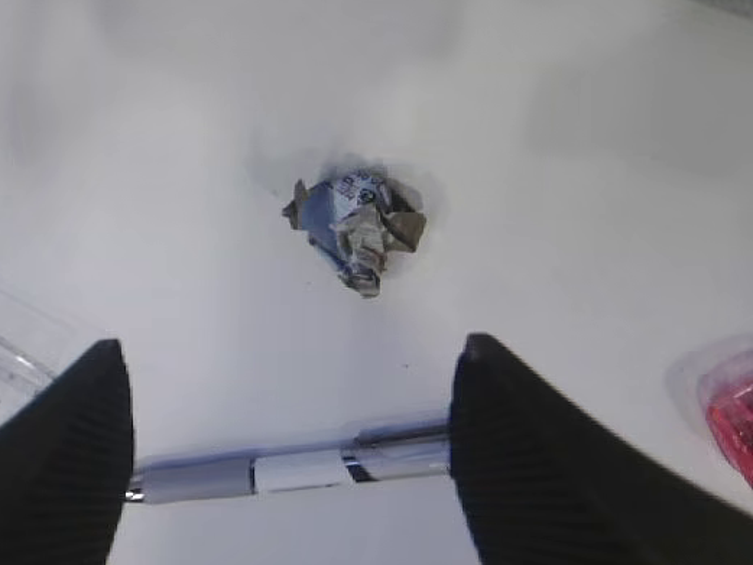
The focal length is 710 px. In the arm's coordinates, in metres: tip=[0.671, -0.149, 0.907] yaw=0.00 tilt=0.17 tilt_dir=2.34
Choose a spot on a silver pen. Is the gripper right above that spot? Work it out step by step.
Silver pen: at (278, 474)
Spot straight below the gripper: (320, 190)
Gap right in the picture ≈ -0.012 m
Gap up in the picture ≈ -0.096 m
Picture right, in the arm's axes = (cos(yaw), sin(yaw)) = (cos(0.00), sin(0.00)) = (1.000, 0.000)
Picture up, in the arm's axes = (-sin(yaw), cos(yaw)) = (0.000, 1.000)
Move = gap right × picture right + gap up × picture up = -0.012 × (1.000, 0.000) + (-0.096) × (0.000, 1.000) = (-0.012, -0.096) m
New position = tip + move = (0.671, -0.149) + (-0.012, -0.096) = (0.659, -0.245) m
Distance to move = √((-0.012)² + (-0.096)²) = 0.097 m
Lined up (within 0.02 m)? 0.097 ≥ 0.02, so no
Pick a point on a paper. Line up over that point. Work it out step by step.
Paper: at (356, 226)
Spot straight below the gripper: (320, 190)
Gap right in the picture ≈ 0.011 m
Gap up in the picture ≈ -0.007 m
Picture right, in the arm's axes = (cos(yaw), sin(yaw)) = (cos(0.00), sin(0.00)) = (1.000, 0.000)
Picture up, in the arm's axes = (-sin(yaw), cos(yaw)) = (0.000, 1.000)
Move = gap right × picture right + gap up × picture up = 0.011 × (1.000, 0.000) + (-0.007) × (0.000, 1.000) = (0.011, -0.007) m
New position = tip + move = (0.671, -0.149) + (0.011, -0.007) = (0.682, -0.156) m
Distance to move = √(0.011² + (-0.007)²) = 0.013 m
Already lined up (within 0.02 m)? 0.013 < 0.02, so yes
